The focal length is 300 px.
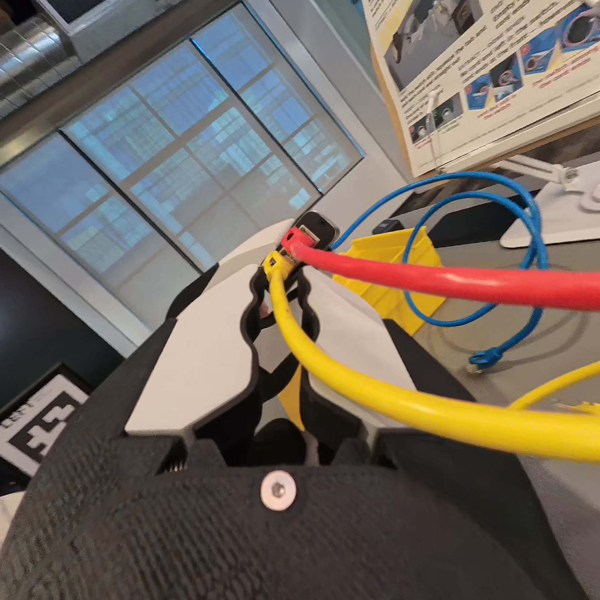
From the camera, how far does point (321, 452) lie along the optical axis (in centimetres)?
37.0

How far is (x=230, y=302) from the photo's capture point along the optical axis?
101mm

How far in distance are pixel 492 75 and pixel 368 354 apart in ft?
1.175

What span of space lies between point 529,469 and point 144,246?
3056 millimetres

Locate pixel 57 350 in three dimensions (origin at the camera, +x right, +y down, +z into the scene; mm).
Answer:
(-1054, 216, 1233)

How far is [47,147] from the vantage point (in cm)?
239.7

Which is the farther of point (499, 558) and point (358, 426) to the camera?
point (358, 426)

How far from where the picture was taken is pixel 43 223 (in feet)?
7.989

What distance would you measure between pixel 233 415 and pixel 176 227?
307.7 cm

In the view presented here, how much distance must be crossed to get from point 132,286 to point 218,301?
3.033 metres

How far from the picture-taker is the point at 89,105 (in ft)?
8.008

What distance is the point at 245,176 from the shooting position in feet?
9.838

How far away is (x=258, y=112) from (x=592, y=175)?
10.816 feet

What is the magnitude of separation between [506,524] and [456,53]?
41.6 centimetres

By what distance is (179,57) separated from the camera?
8.891ft

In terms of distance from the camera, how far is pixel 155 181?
2716mm

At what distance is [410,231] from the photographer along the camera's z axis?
1.365 ft

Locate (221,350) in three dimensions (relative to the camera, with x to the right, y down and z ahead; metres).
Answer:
(-0.023, 0.014, 0.083)

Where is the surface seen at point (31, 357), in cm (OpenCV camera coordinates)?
(-114.2, 24.1, 120.2)
